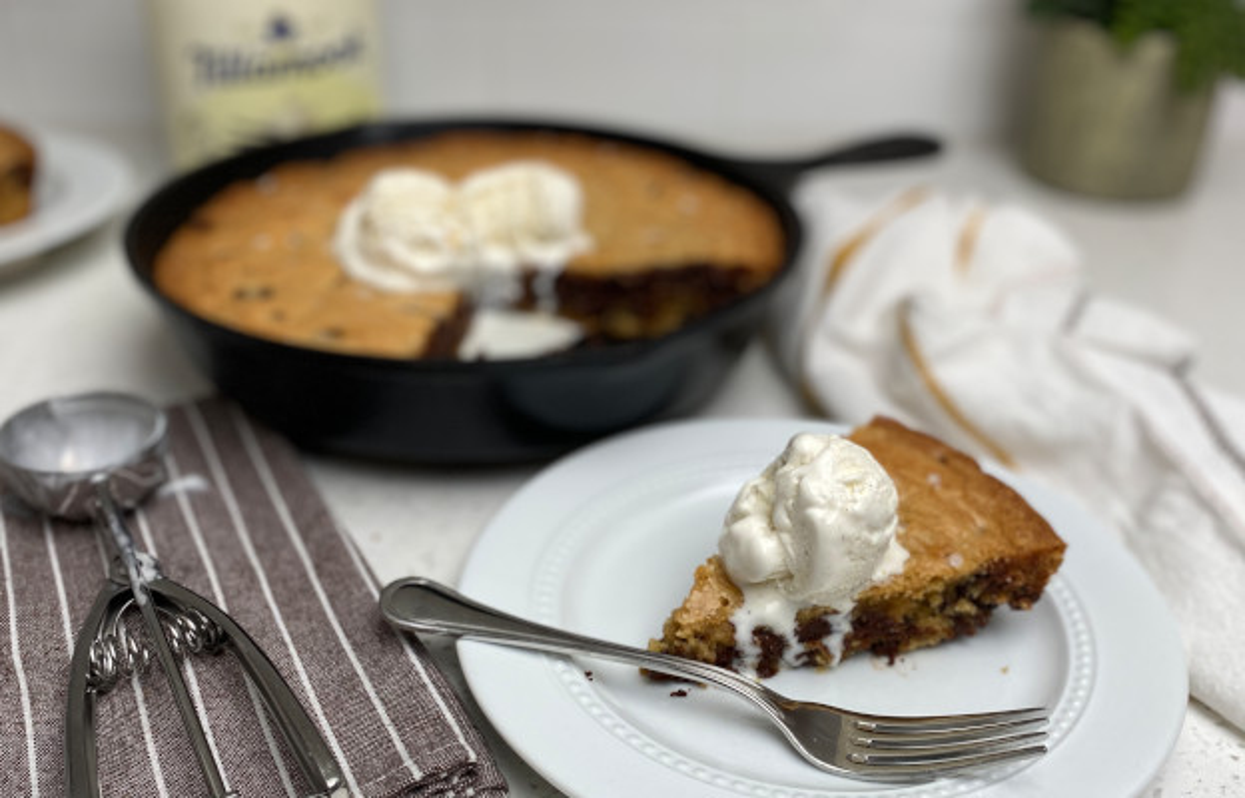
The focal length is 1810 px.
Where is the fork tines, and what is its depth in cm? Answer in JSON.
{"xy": [946, 741], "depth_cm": 49.9}
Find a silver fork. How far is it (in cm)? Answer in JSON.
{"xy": [789, 715], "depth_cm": 51.2}
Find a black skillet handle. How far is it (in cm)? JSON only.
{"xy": [836, 158], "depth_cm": 75.6}
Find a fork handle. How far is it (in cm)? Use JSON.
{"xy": [537, 637], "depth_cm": 52.3}
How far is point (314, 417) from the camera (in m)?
0.619
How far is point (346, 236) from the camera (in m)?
0.717
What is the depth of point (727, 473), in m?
0.617
